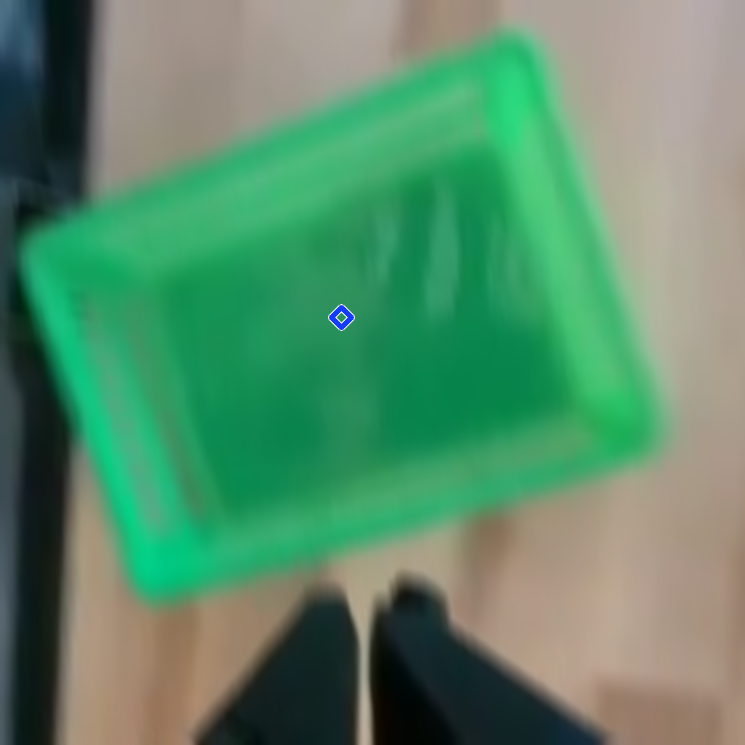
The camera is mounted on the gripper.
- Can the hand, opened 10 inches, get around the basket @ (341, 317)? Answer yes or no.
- yes
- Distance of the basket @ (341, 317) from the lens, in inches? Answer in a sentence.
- That's 12.3 inches.
